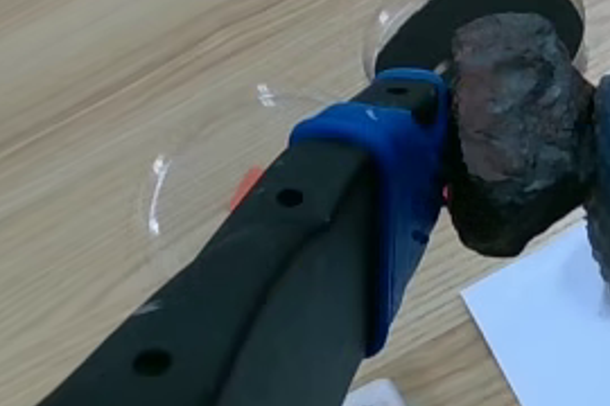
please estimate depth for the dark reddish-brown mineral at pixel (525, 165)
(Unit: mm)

Approx. 141 mm

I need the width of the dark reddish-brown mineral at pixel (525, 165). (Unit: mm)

Approx. 23 mm

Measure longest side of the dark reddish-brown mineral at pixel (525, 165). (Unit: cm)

Approx. 4.1 cm

